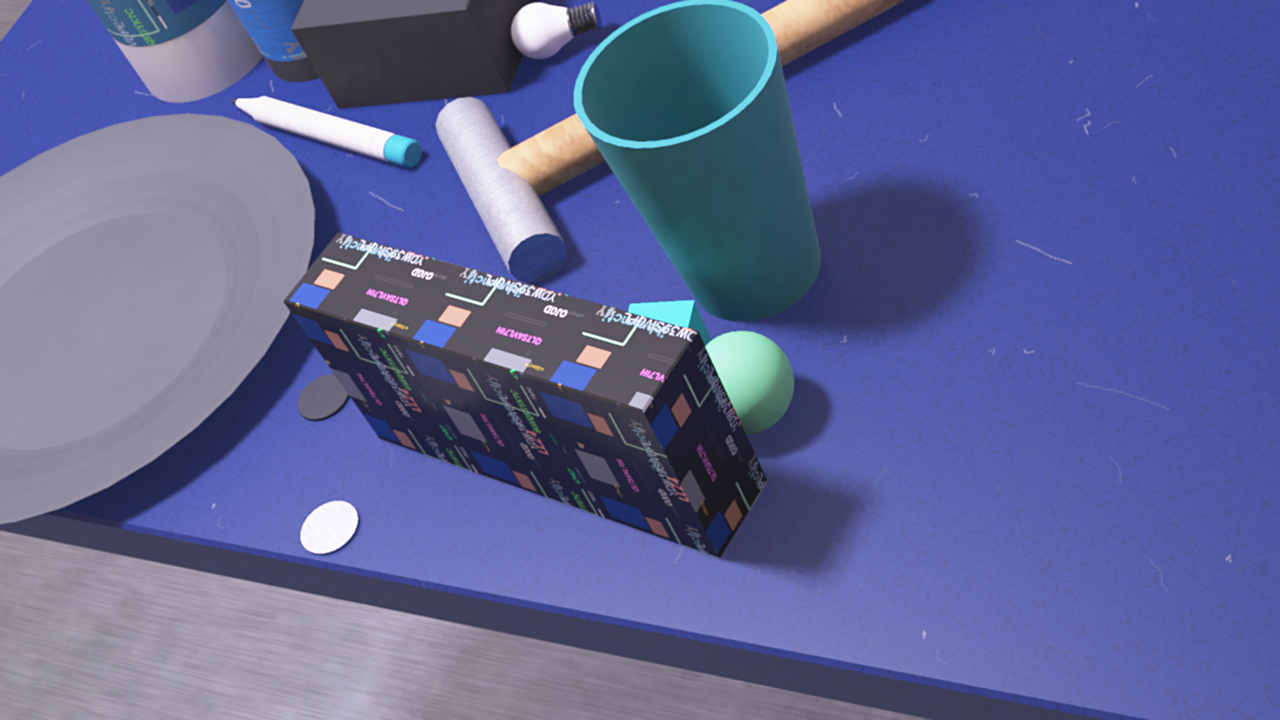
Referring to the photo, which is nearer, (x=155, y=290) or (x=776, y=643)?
(x=776, y=643)

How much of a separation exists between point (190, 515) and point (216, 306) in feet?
0.388

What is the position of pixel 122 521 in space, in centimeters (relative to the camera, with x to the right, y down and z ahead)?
(-22.3, 7.0, 80.9)

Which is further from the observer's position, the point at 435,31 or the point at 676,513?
the point at 435,31

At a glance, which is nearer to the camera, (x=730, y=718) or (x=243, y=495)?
(x=243, y=495)

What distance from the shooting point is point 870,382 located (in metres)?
0.725

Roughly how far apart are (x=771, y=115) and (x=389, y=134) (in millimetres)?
268

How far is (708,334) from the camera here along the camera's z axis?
2.490 feet

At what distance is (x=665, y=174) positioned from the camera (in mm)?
690

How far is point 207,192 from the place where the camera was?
923 mm

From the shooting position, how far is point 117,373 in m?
0.865

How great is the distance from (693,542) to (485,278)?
125 mm

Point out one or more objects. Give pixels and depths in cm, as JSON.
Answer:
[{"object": "box", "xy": [409, 48], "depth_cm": 90.0}, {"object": "ball", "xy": [753, 377], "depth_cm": 69.9}]

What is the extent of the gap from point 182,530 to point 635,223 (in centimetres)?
23.5

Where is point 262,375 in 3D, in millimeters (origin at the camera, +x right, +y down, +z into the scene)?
(-169, 7, 839)

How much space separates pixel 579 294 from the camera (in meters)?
0.807

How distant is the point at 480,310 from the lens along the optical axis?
0.685 metres

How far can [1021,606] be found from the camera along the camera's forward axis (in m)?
0.642
